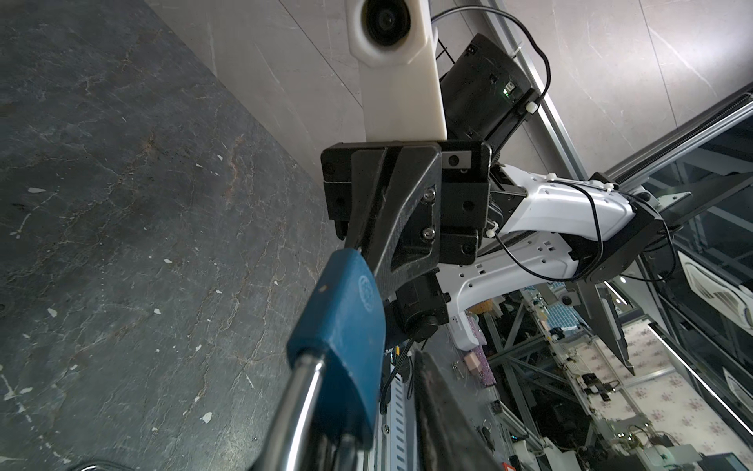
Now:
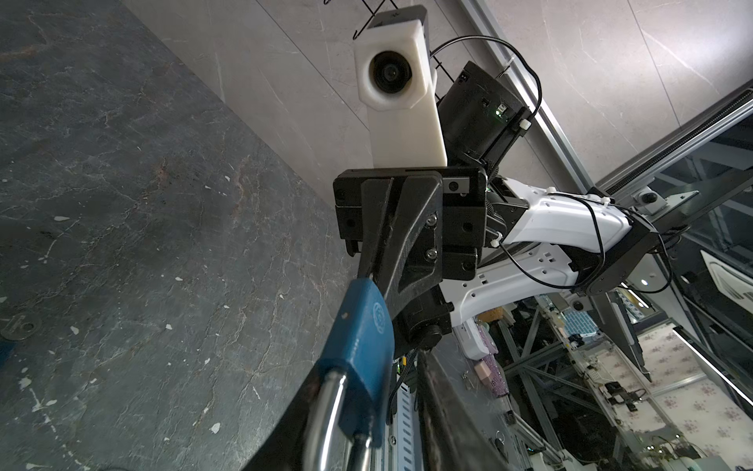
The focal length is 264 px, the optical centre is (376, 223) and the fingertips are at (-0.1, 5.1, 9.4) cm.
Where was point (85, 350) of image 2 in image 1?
[64, 334]
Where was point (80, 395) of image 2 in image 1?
[59, 382]
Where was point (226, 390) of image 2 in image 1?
[219, 378]
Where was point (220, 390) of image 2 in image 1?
[212, 378]
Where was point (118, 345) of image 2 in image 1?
[101, 329]
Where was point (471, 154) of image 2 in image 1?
[473, 135]
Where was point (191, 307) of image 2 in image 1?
[182, 291]
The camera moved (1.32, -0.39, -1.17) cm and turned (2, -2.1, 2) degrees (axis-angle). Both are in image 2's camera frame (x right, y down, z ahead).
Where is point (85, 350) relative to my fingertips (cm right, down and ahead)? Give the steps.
Match in image 1: (64, 334)
Lens distortion: small
Without the rotation = (64, 334) rotated by (-2, 2.1, -2) degrees = (86, 351)
Shift in x = 86 − 85 = 1 px, too small to triangulate
Depth by eye ≈ 20.3 cm
Right of the camera ≈ -22.4 cm
Down from the camera ≈ 9.2 cm
From the fingertips = (right, down, depth) − fingertips = (-22.4, 9.2, 20.3) − (-0.1, 5.1, 9.4) = (-22.3, 4.1, 10.9) cm
Would closing now pinch that exact spot? no
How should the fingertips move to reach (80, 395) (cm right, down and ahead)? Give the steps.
Match in image 1: (59, 382)
Lens distortion: small
Without the rotation = (59, 382) rotated by (-2, 2.1, -2) degrees = (81, 398)
Shift in y = 398 − 395 = 3 px, too small to triangulate
Depth by eye ≈ 18.9 cm
Right of the camera ≈ -21.2 cm
Down from the camera ≈ 11.6 cm
From the fingertips = (right, down, depth) − fingertips = (-21.2, 11.6, 18.9) − (-0.1, 5.1, 9.4) = (-21.1, 6.5, 9.5) cm
Would closing now pinch that exact spot? no
